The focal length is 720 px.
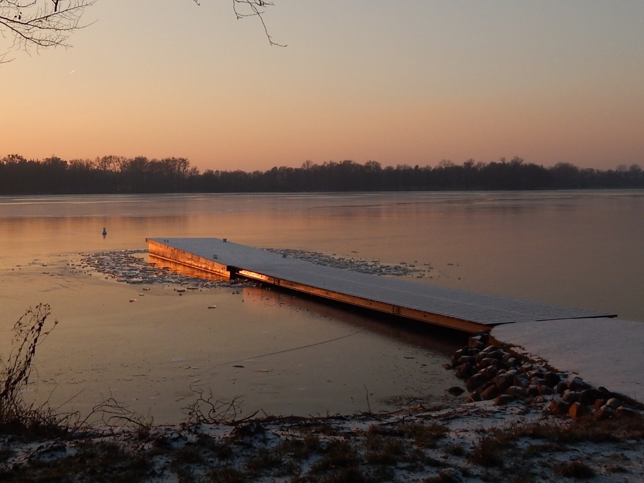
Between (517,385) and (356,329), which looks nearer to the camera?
(517,385)

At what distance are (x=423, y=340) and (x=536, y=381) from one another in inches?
132

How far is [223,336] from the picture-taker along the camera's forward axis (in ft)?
33.6

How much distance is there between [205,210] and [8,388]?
45.4 metres

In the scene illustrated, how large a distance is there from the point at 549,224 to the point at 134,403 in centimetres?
2687

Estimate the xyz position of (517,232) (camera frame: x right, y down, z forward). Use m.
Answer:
(7.39, -0.37, 27.43)

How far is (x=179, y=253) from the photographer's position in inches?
770

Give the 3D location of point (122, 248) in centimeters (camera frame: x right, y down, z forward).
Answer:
(-630, 21, 2282)

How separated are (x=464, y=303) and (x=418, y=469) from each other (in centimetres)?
768

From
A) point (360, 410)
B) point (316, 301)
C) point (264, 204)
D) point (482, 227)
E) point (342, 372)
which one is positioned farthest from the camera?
point (264, 204)

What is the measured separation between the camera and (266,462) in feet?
14.1

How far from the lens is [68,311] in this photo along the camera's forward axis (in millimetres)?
11873

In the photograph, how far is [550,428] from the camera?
17.3ft

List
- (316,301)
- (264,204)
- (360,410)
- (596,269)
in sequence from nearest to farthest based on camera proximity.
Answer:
(360,410) < (316,301) < (596,269) < (264,204)

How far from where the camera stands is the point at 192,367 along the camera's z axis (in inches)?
333

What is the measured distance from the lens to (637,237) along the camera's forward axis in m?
25.1

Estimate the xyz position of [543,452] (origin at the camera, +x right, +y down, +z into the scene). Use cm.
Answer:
(136, 128, 455)

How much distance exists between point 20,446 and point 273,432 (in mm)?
1670

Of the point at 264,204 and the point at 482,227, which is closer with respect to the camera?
the point at 482,227

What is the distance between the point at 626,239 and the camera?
2417 centimetres

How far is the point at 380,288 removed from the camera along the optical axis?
13.2 m

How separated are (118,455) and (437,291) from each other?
358 inches
